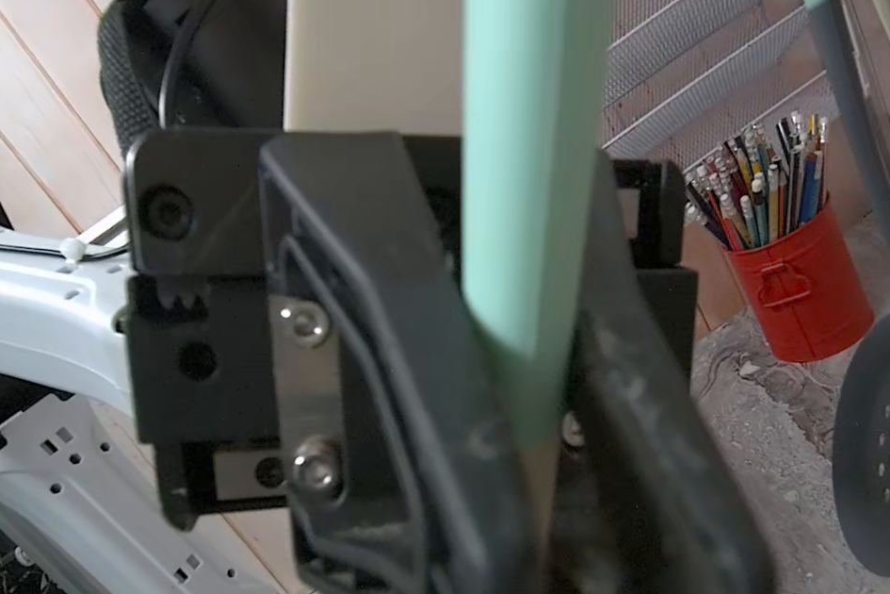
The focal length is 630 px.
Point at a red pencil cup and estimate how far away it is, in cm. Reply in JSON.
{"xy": [801, 282], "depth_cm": 53.4}
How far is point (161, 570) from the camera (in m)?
0.388
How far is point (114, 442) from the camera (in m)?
0.389
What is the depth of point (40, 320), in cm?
28.9
